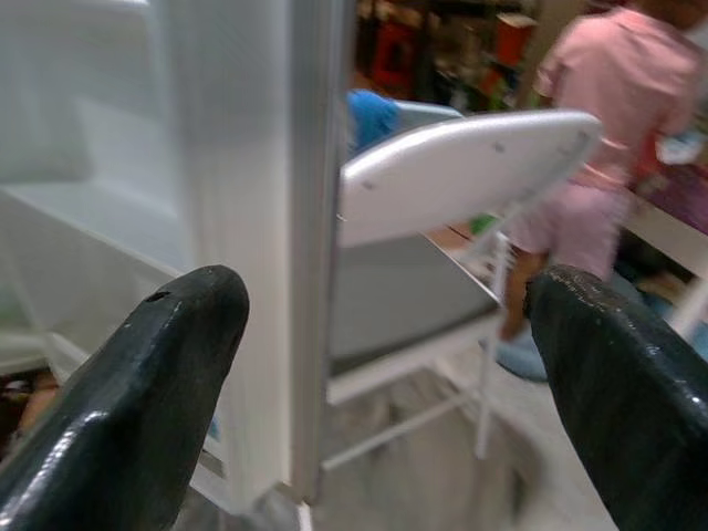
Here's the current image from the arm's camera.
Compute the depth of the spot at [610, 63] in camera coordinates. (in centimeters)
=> Around 103.9 centimeters.
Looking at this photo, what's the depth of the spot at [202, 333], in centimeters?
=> 7.8 centimeters.
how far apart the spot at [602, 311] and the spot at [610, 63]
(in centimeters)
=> I get 120.5 centimeters.
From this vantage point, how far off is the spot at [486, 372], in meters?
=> 0.856 meters or so.
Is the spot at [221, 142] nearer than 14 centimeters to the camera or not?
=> nope
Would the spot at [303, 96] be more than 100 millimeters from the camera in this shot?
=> yep
